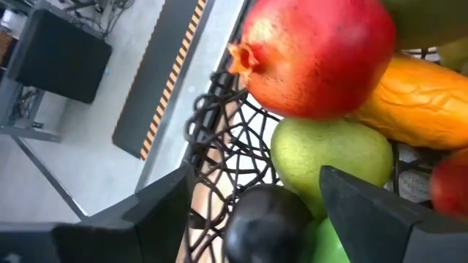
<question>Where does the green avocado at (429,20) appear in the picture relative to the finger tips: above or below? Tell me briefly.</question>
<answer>The green avocado at (429,20) appears above the finger tips in the picture.</answer>
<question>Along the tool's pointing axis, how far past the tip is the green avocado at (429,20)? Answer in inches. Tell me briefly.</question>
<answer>About 1.4 inches, forward only.</answer>
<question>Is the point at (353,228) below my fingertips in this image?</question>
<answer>Yes.</answer>
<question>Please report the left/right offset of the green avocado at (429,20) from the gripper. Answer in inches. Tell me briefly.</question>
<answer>It's 3.5 inches to the right.</answer>
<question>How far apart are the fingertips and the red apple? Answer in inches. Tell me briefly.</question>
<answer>It's 3.5 inches.</answer>
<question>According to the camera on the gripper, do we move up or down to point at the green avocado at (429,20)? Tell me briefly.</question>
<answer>Up, as the camera sees it.</answer>
